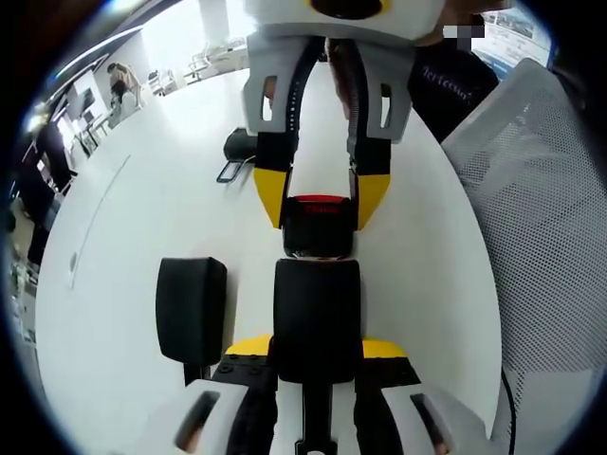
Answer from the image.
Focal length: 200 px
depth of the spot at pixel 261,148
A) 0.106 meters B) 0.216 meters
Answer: A
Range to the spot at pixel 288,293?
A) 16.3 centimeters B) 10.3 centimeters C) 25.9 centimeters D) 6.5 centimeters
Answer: B
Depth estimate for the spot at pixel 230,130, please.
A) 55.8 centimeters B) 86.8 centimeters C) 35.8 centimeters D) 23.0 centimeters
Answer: D
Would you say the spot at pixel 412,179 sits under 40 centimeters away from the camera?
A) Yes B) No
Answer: A
